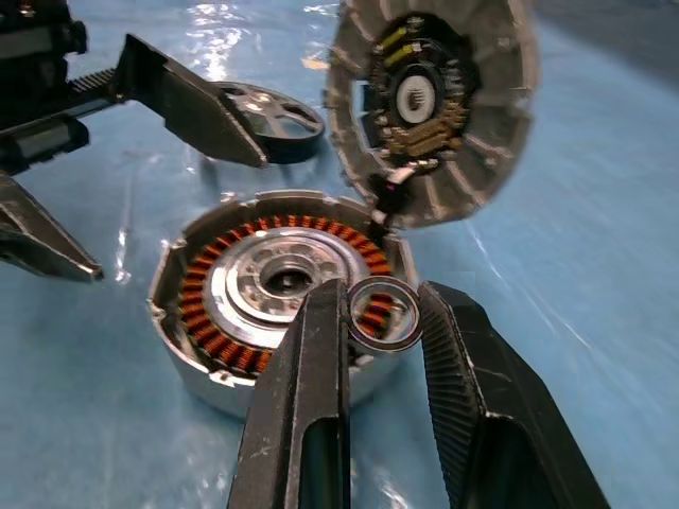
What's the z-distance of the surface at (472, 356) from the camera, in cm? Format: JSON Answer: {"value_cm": 7.0}
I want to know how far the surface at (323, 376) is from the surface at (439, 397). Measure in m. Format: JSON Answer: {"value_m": 0.027}
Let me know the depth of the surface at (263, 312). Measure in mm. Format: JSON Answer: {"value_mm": 139}
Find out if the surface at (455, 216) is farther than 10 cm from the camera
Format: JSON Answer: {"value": true}
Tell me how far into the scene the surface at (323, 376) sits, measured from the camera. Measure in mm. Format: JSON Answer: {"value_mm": 65}
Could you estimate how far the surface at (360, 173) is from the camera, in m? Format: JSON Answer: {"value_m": 0.172}
